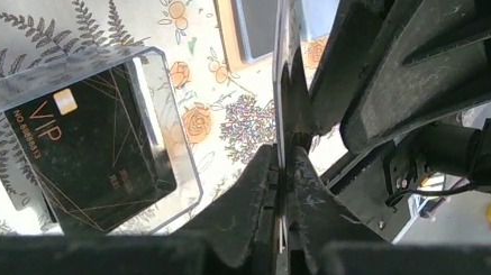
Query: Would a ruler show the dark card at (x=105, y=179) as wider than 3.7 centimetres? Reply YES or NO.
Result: YES
